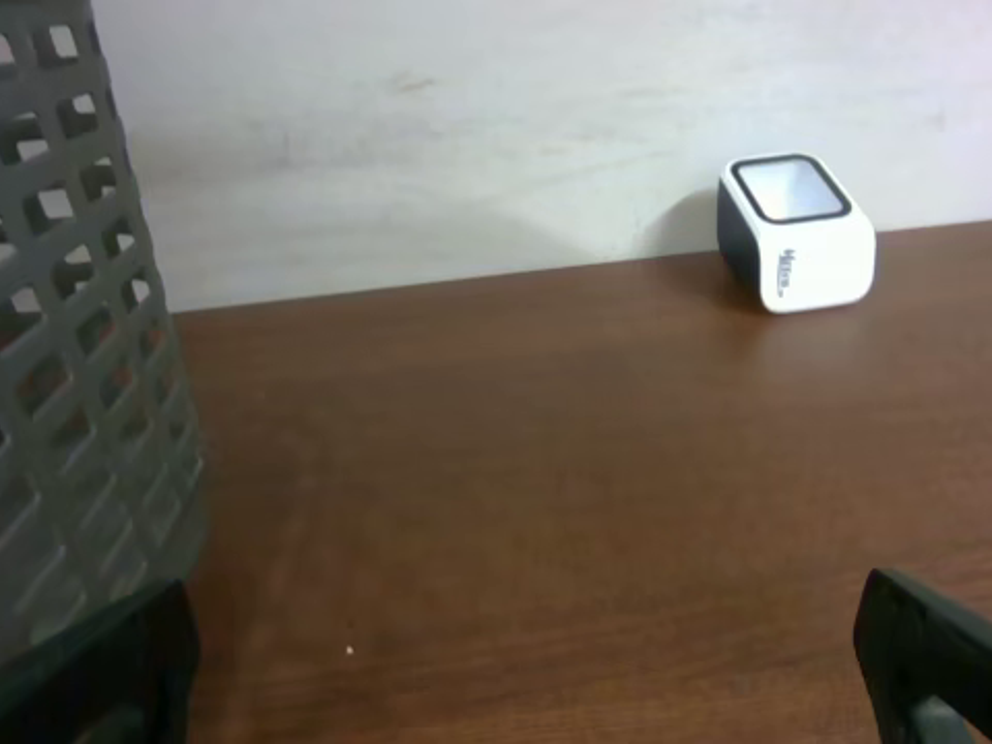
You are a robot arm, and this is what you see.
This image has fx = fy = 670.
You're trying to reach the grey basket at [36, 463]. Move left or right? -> Left.
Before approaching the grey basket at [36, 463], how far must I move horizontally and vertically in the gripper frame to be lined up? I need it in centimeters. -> Left: 16 centimeters and down: 5 centimeters.
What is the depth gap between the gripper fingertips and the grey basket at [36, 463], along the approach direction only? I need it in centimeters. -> 10 centimeters.
